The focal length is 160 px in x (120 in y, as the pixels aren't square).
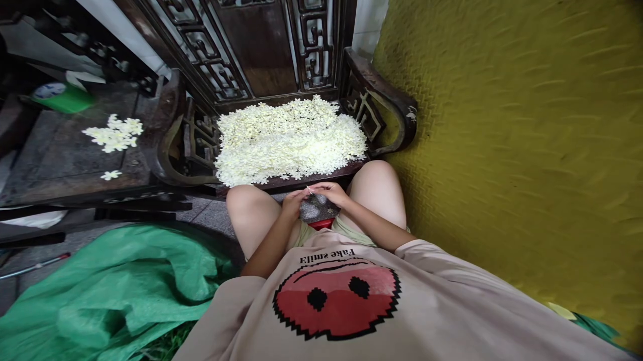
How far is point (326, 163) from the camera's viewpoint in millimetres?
570

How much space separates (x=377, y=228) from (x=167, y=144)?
21.37 inches

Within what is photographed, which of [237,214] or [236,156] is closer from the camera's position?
[237,214]

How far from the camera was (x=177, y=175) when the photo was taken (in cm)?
39.1

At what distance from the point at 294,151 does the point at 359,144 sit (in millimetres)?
256

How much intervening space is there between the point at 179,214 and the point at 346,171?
38.45 inches

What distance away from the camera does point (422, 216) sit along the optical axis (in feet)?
1.46

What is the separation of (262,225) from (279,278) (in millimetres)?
166

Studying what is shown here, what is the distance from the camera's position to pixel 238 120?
2.114ft

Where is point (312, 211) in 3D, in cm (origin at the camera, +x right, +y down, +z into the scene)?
(-2.3, 22.1, 86.1)

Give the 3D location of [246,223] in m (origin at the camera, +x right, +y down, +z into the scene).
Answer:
(-0.176, 0.139, 0.394)

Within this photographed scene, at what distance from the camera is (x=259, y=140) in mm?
599

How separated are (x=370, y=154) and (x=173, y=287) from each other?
783 millimetres

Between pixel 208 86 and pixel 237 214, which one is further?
pixel 208 86

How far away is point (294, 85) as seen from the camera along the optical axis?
616 millimetres

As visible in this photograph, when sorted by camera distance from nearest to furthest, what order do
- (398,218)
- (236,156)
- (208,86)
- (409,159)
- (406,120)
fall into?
(406,120) → (398,218) → (409,159) → (236,156) → (208,86)

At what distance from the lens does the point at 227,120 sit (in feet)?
2.11

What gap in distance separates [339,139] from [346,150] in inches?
2.16

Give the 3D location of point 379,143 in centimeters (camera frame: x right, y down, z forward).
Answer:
(23.0, -18.4, 58.2)

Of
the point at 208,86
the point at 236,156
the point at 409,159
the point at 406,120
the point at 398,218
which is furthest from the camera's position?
the point at 208,86

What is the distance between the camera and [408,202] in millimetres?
508

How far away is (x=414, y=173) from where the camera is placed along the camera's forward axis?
43.9cm

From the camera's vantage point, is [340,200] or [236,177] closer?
[340,200]
